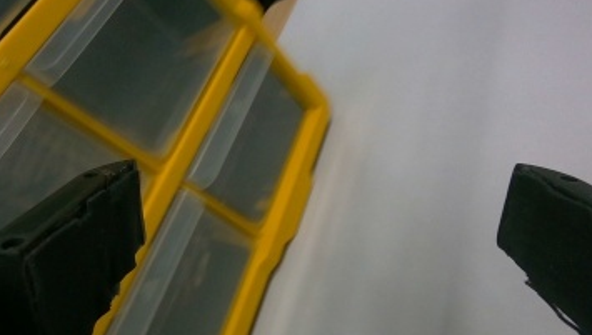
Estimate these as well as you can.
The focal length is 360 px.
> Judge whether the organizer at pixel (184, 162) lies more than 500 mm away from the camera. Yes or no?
no
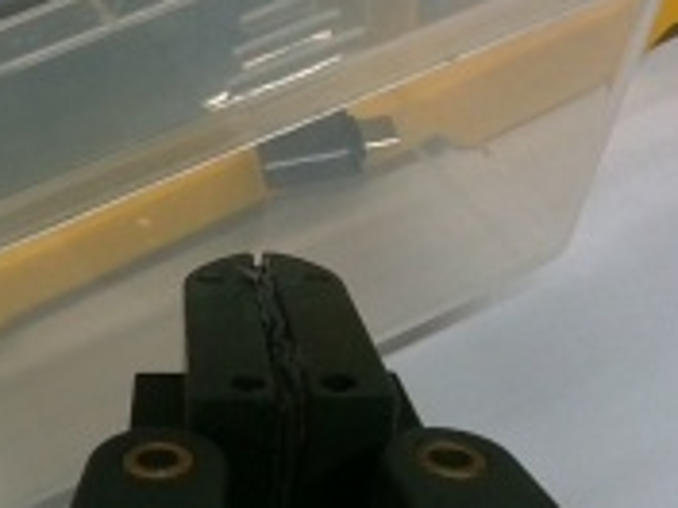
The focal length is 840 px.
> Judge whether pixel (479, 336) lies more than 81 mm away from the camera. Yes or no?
yes
